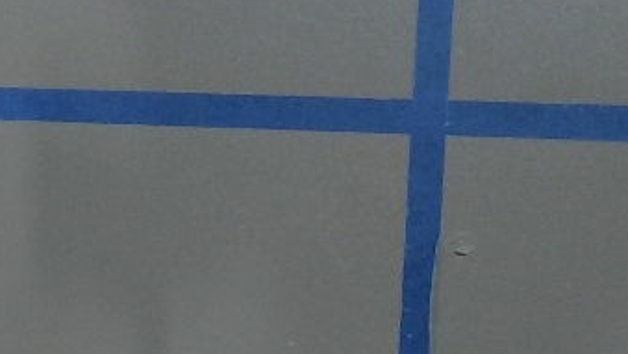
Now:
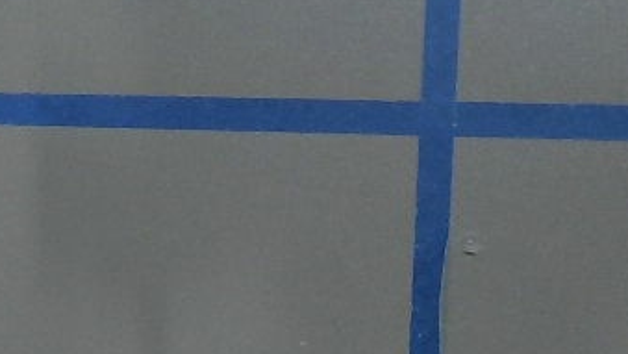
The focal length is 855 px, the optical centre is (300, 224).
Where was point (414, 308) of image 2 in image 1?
[404, 309]
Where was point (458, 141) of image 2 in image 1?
[450, 140]
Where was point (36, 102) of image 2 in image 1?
[23, 97]
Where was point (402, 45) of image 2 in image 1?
[395, 42]
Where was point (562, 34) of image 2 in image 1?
[556, 32]
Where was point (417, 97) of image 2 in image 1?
[410, 95]
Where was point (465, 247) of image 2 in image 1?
[457, 248]
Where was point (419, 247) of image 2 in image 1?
[410, 247]
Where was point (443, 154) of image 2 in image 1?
[435, 154]
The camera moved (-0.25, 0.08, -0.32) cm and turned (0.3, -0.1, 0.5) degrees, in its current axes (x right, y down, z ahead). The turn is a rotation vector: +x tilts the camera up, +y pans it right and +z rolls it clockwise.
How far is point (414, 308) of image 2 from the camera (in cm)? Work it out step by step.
In image 1: (404, 309)
Lens distortion: small
Without the rotation = (404, 309) rotated by (-0.3, 0.1, -0.5) degrees = (406, 313)
Parallax in x = 406 - 414 = -8 px, too small to triangulate
Estimated depth: about 25.4 cm
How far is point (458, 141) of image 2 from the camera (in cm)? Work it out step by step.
In image 1: (450, 140)
Lens distortion: small
Without the rotation = (450, 140) rotated by (-0.3, 0.1, -0.5) degrees = (451, 143)
Parallax in x = 451 - 458 = -7 px, too small to triangulate
Estimated depth: about 25.1 cm
